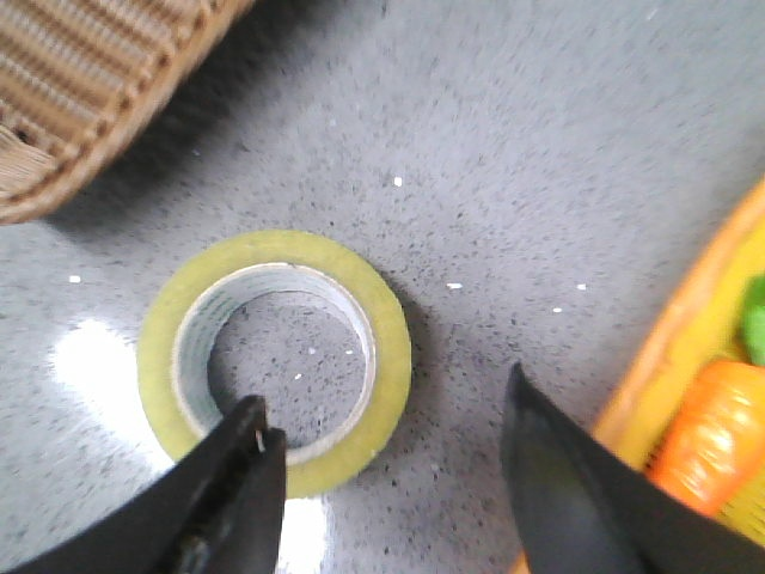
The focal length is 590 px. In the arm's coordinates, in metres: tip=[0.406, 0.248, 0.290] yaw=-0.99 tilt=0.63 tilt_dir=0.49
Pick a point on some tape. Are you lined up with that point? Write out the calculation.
Tape: at (243, 268)
Spot straight below the gripper: (374, 436)
Gap right in the picture ≈ -0.053 m
Gap up in the picture ≈ 0.068 m
Picture right, in the arm's axes = (cos(yaw), sin(yaw)) = (cos(-0.99), sin(-0.99)) = (0.549, -0.836)
Picture up, in the arm's axes = (-sin(yaw), cos(yaw)) = (0.836, 0.549)
Move = gap right × picture right + gap up × picture up = -0.053 × (0.549, -0.836) + 0.068 × (0.836, 0.549) = (0.028, 0.082) m
Target = tip + move = (0.406, 0.248) + (0.028, 0.082) = (0.434, 0.330) m
Distance to move = √(0.028² + 0.082²) = 0.087 m
Lined up (within 0.02 m)? 0.087 ≥ 0.02, so no
